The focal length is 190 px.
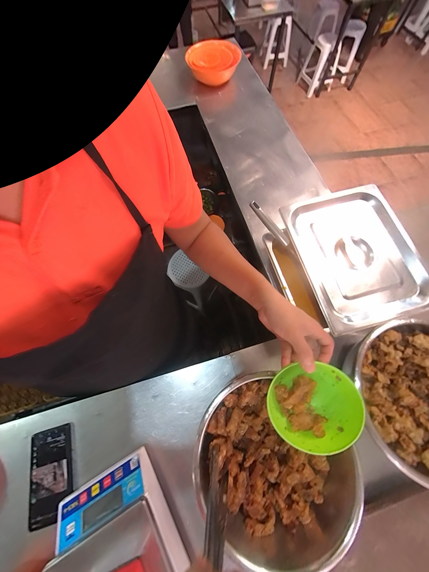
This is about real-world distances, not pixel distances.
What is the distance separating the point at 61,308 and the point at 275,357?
17.32 inches

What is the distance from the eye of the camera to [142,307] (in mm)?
268

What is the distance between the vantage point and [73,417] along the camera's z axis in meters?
0.438

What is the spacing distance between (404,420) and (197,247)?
0.498 m

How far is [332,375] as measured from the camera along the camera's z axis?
31.3 cm

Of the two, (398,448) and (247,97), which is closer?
(398,448)

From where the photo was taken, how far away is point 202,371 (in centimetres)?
47.0

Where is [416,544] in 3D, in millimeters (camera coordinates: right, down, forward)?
(374, 480, 354)

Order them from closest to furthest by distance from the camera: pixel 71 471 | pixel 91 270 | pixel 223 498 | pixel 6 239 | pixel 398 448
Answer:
1. pixel 6 239
2. pixel 91 270
3. pixel 223 498
4. pixel 398 448
5. pixel 71 471

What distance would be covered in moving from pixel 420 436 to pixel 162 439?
494 mm

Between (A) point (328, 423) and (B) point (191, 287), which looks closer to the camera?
(A) point (328, 423)

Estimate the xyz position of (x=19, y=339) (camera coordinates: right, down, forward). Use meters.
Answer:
(-0.187, 0.051, 0.182)

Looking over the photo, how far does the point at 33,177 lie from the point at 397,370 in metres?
0.614

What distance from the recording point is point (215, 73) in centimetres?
74.1

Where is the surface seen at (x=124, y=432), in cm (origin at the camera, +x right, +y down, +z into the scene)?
(-20.3, 33.2, 43.1)

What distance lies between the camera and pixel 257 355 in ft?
1.558

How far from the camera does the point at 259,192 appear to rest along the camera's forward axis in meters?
0.615

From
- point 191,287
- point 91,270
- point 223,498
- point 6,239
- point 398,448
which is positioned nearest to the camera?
point 6,239

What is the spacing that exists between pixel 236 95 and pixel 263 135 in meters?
0.233

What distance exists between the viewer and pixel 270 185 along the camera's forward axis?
2.056ft

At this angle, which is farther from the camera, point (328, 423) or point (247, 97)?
point (247, 97)

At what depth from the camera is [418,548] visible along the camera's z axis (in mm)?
352

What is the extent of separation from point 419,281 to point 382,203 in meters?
0.208
